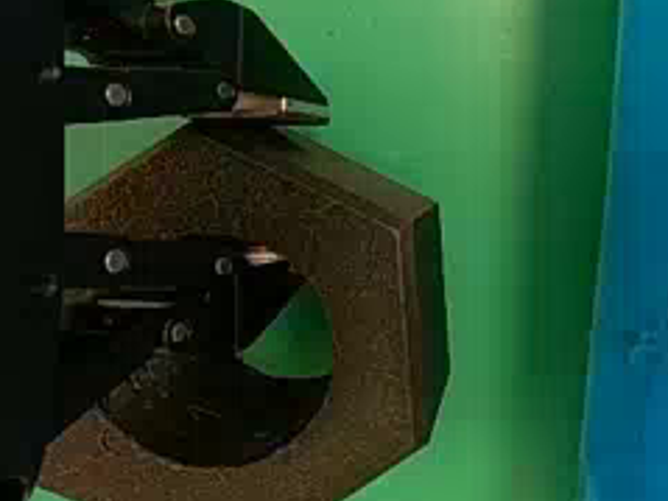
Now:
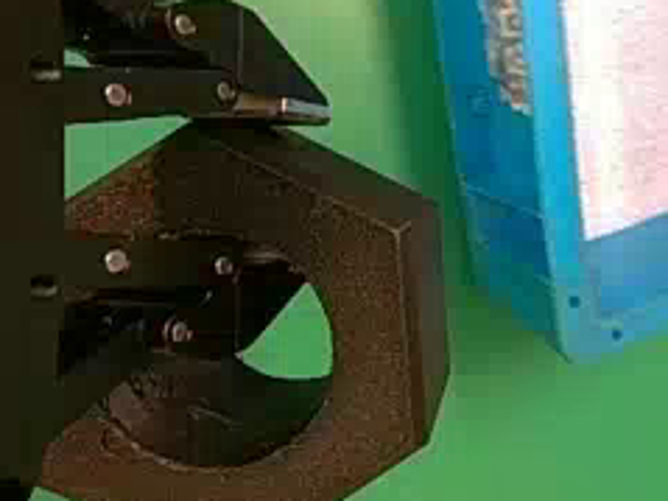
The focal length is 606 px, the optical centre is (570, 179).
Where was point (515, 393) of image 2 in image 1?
out of view
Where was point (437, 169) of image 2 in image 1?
[553, 418]
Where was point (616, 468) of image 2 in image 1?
out of view
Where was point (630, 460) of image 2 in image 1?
out of view
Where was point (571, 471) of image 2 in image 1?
out of view
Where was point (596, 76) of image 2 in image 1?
out of view
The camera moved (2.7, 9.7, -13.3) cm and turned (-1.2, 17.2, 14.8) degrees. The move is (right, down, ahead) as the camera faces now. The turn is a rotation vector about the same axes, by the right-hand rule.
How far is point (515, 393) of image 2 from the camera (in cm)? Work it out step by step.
Same point in image 1: out of view, so can't triangulate
Depth ≈ 40.6 cm
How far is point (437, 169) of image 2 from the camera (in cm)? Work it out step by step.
Same point in image 1: (553, 418)
Lens distortion: small
Corrected for the turn = (553, 418) rotated by (1.2, -17.2, -14.8) degrees = (431, 433)
Disparity in y = 433 − 169 = 264 px
Pixels from centre = 433 − 179 = 254 px
Depth = (focal length × move down − pixels from centre × move ahead) ÷ disparity = (606 × 9.7 − 254 × (-13.3)) ÷ 264 = (5878.2 − (-3378.2)) ÷ 264 = 9256.4 ÷ 264 = 35.1 cm
